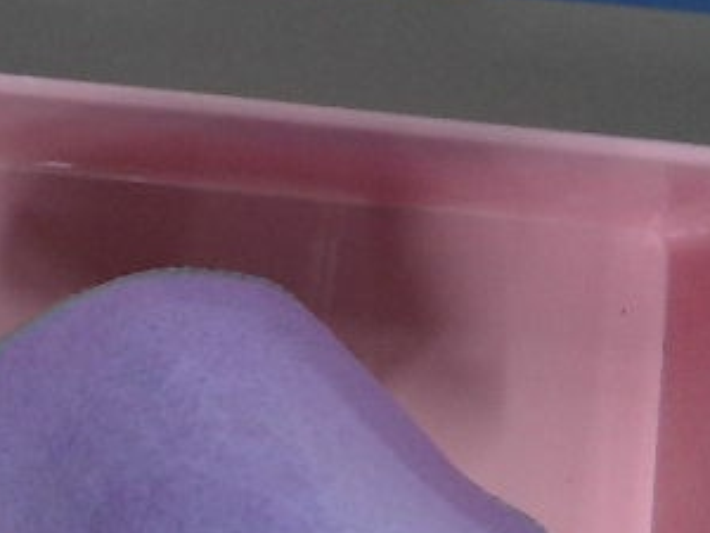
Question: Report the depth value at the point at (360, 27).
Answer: 36.1cm

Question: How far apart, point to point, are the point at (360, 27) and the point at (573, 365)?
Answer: 13.0cm

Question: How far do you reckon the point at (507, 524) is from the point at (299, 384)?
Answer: 5.3cm

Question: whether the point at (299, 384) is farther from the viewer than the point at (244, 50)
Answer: No

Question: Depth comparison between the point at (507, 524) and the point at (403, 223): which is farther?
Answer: The point at (403, 223)

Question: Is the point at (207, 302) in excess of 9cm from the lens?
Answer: Yes

